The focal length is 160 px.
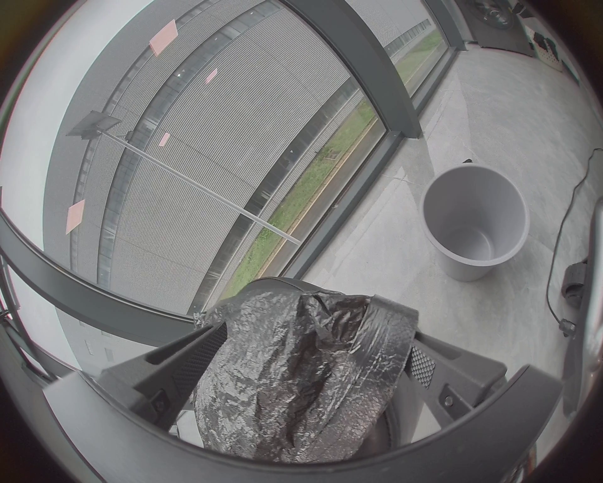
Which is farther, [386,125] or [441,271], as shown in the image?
[386,125]

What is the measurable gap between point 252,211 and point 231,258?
218 mm

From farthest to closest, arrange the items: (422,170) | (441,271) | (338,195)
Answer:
(338,195), (422,170), (441,271)

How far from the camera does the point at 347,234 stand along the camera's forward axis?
0.697m

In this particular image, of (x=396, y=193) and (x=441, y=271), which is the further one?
(x=396, y=193)

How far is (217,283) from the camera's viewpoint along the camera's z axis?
2.203 feet

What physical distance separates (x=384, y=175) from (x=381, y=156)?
100 mm

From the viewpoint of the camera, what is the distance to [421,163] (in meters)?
0.553

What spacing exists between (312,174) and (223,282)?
0.608 m

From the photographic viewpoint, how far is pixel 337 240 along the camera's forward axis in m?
0.726

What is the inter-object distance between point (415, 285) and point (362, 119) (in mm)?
728

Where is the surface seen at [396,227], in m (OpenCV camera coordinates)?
(0.350, -0.054, 0.550)

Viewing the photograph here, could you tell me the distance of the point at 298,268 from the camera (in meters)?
0.769

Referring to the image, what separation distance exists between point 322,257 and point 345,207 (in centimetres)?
25.2

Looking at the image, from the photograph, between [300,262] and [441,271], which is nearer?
[441,271]

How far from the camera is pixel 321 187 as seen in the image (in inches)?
27.69

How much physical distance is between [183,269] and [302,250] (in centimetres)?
54.0

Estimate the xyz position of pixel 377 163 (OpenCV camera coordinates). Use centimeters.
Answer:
(35.1, -36.4, 66.8)

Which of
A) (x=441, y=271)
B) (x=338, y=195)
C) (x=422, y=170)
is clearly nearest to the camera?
(x=441, y=271)

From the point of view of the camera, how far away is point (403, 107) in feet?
1.598

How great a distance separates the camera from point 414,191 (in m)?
0.543

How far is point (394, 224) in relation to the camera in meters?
0.558

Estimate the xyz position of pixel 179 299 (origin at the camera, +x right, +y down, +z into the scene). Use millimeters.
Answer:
(-555, 260, 610)
